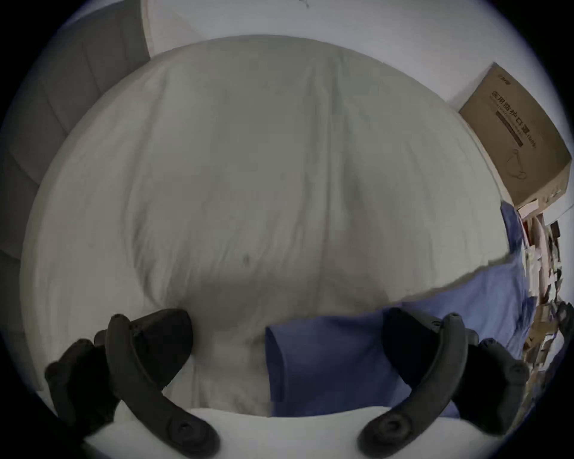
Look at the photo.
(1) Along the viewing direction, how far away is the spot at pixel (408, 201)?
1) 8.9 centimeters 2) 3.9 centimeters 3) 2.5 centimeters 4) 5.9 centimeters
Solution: 1
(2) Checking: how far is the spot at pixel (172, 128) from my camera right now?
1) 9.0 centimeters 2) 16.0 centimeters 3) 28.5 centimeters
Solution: 1
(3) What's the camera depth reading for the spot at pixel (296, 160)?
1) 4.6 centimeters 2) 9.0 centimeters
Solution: 2
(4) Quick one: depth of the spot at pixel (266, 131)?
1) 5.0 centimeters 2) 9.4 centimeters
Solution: 2
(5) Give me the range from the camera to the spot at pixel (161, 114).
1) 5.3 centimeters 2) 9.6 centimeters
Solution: 2
